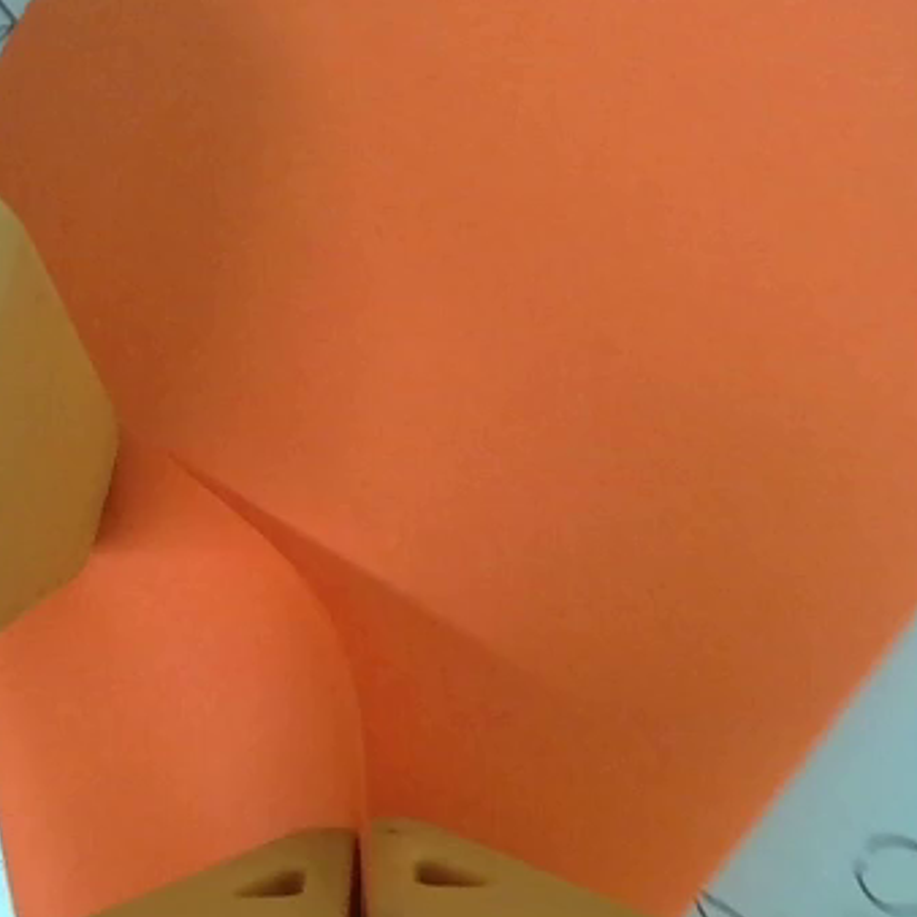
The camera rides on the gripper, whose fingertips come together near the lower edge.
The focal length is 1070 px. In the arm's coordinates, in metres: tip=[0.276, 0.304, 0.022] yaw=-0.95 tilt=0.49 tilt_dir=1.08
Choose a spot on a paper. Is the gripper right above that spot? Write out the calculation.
Paper: pixel (649, 302)
Where the gripper would land: (376, 849)
Offset right in the image ≈ 0.025 m
Offset up in the image ≈ 0.050 m
Image right, in the arm's axes = (cos(yaw), sin(yaw)) = (cos(-0.95), sin(-0.95)) = (0.582, -0.813)
Image up, in the arm's axes = (-sin(yaw), cos(yaw)) = (0.813, 0.582)
Move = offset right × image right + offset up × image up = 0.025 × (0.582, -0.813) + 0.050 × (0.813, 0.582) = (0.055, 0.009) m
New position = tip + move = (0.276, 0.304) + (0.055, 0.009) = (0.331, 0.313) m
Length of the move = √(0.055² + 0.009²) = 0.056 m
Lined up (within 0.02 m)? 0.056 ≥ 0.02, so no
